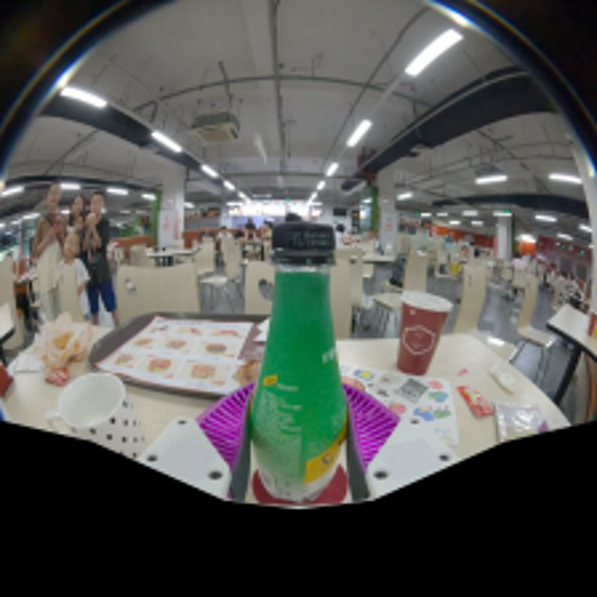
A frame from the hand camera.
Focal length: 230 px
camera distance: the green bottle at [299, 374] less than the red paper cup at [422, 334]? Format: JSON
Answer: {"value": true}
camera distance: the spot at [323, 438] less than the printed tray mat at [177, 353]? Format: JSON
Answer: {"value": true}
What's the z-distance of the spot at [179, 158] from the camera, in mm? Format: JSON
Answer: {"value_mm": 4036}
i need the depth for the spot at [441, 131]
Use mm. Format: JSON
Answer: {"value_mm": 2447}
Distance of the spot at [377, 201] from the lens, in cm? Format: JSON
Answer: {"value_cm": 590.9}
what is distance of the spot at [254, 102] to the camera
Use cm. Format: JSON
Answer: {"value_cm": 294.0}
